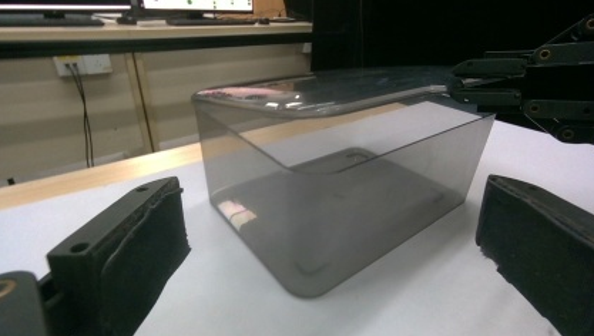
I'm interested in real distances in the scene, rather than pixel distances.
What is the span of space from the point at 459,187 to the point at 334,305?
0.545 feet

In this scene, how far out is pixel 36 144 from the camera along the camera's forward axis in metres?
1.154

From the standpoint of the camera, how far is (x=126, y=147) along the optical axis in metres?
1.374

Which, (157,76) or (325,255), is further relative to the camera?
(157,76)

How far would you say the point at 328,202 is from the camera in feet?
0.565

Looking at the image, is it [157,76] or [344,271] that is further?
[157,76]

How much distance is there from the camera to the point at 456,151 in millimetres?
247

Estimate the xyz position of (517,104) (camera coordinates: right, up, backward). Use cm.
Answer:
(13.8, 3.9, -19.0)

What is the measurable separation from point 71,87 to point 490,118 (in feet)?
4.465

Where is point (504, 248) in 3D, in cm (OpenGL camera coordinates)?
(5.5, -2.1, -8.1)

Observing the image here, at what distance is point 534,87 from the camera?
0.622ft

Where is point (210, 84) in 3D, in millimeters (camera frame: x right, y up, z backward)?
(-427, 410, -1523)

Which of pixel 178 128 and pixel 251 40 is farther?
pixel 178 128

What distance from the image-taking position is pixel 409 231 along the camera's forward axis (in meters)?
0.255

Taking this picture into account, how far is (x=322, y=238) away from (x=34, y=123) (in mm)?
1367

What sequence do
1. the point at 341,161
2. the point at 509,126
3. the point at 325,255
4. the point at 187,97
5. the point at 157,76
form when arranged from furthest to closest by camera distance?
1. the point at 187,97
2. the point at 157,76
3. the point at 509,126
4. the point at 341,161
5. the point at 325,255

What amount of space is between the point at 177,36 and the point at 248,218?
960 millimetres

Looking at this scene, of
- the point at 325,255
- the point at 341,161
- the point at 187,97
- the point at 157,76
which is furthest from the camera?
the point at 187,97

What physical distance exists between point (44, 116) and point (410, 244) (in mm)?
1370

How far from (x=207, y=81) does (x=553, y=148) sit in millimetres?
1392

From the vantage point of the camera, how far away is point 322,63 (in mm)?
1449

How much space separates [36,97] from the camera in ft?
3.600

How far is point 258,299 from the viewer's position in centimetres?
20.8
